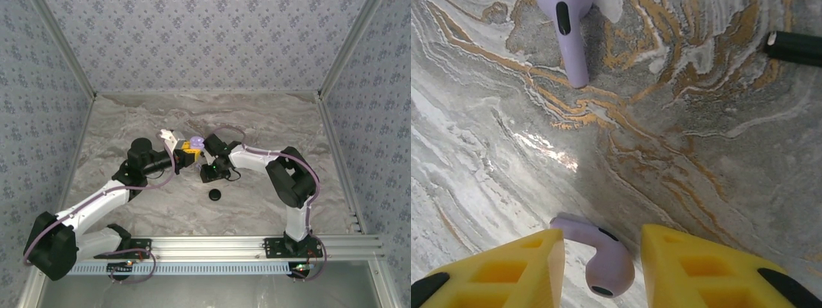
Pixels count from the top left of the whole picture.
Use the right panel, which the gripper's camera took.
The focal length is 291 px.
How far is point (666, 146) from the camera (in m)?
0.085
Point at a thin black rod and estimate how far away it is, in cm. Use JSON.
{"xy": [802, 49], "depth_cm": 6.5}
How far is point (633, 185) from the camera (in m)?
0.091
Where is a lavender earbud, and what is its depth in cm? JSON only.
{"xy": [609, 267], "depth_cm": 8.9}
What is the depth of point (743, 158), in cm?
7.9
